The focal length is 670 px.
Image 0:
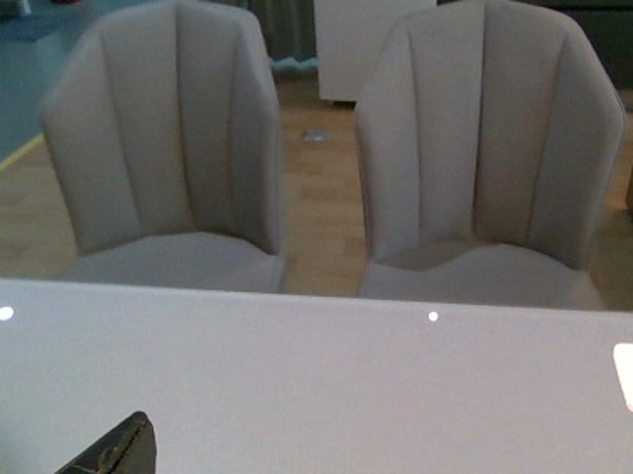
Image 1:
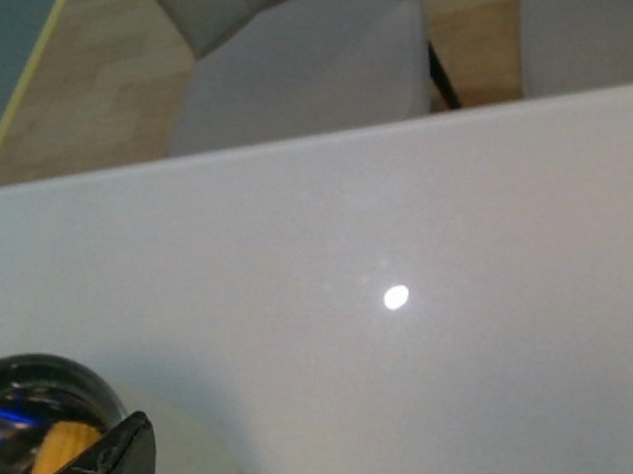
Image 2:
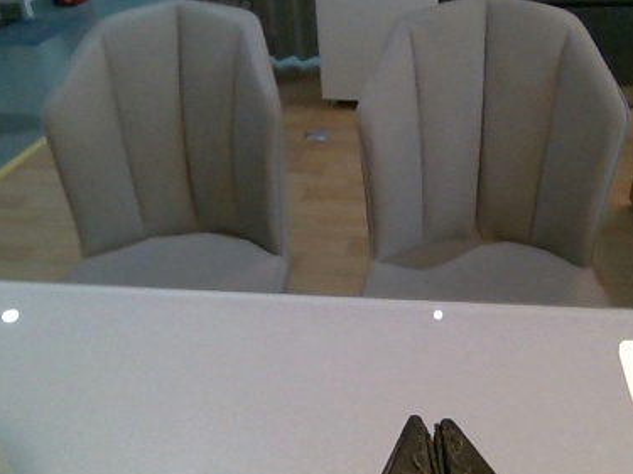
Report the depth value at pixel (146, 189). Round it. I'd estimate 145 centimetres.
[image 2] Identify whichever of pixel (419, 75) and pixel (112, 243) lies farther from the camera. Pixel (112, 243) is deeper.
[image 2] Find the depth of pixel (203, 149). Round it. Roughly 139 centimetres from the viewpoint.
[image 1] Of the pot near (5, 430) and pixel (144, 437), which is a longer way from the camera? Looks like the pot near (5, 430).
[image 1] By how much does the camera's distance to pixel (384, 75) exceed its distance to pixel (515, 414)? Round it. 66 centimetres farther.
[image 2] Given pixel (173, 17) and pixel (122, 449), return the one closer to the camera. Pixel (122, 449) is nearer the lens.
